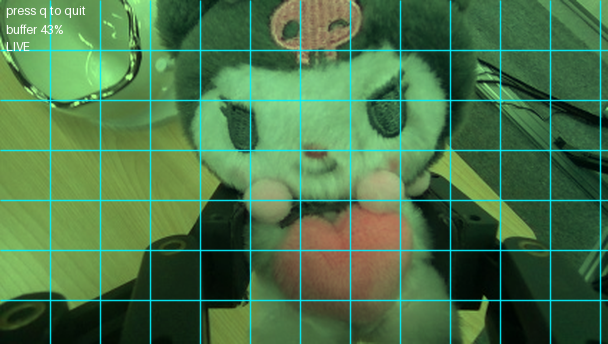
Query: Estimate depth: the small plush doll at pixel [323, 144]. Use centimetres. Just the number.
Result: 7.2
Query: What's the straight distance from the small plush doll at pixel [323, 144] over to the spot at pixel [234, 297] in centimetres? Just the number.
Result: 4.3
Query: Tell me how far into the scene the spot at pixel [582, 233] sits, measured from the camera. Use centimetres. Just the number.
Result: 105.0
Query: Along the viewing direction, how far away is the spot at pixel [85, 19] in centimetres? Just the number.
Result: 26.7
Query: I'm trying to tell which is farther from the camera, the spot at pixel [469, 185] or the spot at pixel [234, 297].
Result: spot at pixel [469, 185]
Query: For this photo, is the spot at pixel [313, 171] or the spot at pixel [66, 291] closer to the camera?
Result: spot at pixel [313, 171]
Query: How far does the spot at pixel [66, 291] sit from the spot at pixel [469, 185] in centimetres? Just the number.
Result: 42.8
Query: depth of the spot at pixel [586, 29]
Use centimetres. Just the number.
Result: 121.5
